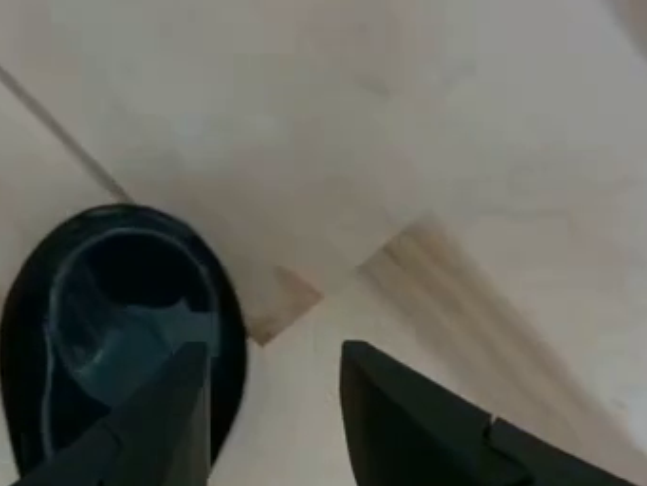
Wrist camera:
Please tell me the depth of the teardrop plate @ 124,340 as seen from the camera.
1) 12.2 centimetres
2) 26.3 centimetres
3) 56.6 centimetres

1

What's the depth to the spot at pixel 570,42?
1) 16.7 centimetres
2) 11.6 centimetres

2

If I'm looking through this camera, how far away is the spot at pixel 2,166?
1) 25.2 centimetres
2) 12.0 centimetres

2

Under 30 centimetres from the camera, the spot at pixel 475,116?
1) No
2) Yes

2

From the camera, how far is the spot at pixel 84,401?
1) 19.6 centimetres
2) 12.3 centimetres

2

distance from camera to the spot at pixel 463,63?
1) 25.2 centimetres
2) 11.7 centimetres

2

